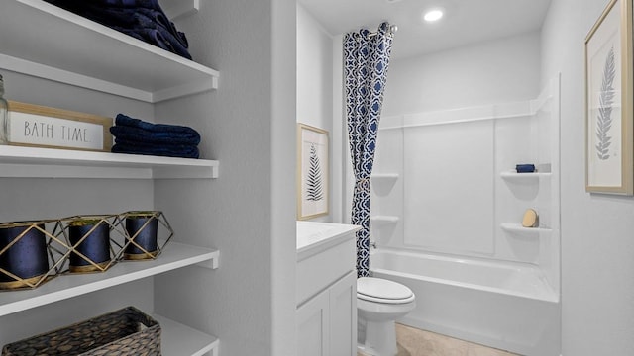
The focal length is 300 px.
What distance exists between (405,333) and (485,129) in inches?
80.1

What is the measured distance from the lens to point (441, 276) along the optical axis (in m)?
2.99

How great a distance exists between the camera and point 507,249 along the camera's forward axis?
9.15 ft

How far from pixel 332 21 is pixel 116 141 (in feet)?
7.73

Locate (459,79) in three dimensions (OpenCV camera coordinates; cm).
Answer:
(145, -100, 301)

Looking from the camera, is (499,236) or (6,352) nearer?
(6,352)

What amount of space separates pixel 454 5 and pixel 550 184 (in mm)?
1584

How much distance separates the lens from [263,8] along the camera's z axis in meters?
0.91

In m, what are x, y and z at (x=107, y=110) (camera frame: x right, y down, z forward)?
(-0.72, -0.23, 1.02)

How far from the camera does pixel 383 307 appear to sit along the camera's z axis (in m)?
2.00

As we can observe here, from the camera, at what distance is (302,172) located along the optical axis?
2.50 m

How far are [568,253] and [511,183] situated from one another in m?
1.11

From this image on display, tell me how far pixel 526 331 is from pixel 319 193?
1.87 meters

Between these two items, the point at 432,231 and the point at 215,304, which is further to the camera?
the point at 432,231

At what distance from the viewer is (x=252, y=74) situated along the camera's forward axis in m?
0.94

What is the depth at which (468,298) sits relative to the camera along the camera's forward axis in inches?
90.0

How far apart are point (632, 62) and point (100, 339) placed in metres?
1.86

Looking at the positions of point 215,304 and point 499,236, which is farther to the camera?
point 499,236

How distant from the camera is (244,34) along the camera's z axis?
0.95 meters

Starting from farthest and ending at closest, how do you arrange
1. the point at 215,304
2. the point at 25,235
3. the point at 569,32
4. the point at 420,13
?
the point at 420,13 > the point at 569,32 > the point at 215,304 > the point at 25,235

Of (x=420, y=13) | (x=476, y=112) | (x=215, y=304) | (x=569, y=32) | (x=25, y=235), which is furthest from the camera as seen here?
(x=476, y=112)

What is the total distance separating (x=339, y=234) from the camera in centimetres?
158

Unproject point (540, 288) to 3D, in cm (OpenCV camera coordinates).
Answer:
(175, 87, 232)
